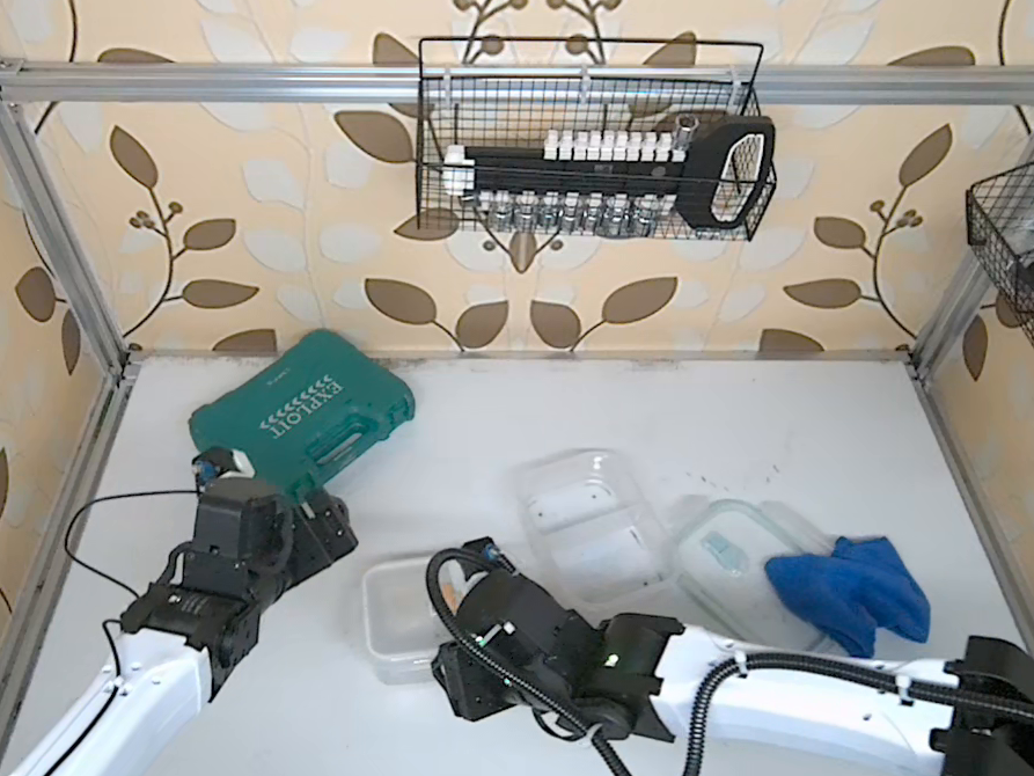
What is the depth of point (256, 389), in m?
1.132
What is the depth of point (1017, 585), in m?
1.044
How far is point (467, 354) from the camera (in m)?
1.266
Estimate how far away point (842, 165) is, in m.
1.029
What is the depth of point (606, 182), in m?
0.872
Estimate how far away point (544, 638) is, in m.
0.621
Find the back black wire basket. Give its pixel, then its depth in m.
(605, 139), 0.827 m
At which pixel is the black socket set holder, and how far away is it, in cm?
(581, 178), 86.4 cm
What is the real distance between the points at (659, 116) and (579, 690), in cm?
65.8
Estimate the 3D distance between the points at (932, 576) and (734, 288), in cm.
44.8
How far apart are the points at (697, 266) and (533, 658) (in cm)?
70.6
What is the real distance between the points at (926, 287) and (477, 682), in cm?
87.5
